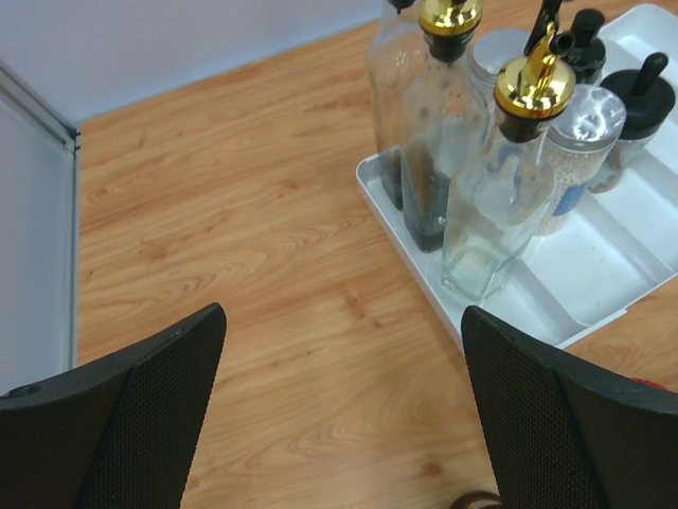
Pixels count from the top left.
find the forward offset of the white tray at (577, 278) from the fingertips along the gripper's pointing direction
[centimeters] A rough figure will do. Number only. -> 17
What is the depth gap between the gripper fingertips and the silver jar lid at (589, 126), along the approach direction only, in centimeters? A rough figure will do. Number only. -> 19
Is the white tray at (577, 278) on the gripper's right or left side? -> right
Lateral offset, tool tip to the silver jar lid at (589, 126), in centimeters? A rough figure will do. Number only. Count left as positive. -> -18
